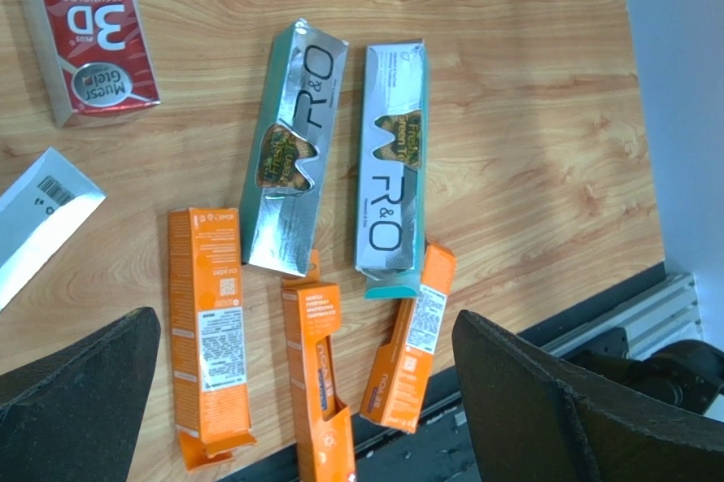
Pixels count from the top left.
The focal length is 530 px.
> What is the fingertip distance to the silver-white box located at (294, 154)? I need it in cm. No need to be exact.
25
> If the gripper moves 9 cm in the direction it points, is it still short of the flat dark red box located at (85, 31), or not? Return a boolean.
true
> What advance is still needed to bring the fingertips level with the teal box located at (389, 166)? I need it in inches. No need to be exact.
10
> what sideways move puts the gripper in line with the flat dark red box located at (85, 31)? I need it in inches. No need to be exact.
left: 5
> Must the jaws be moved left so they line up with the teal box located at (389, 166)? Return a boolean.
false
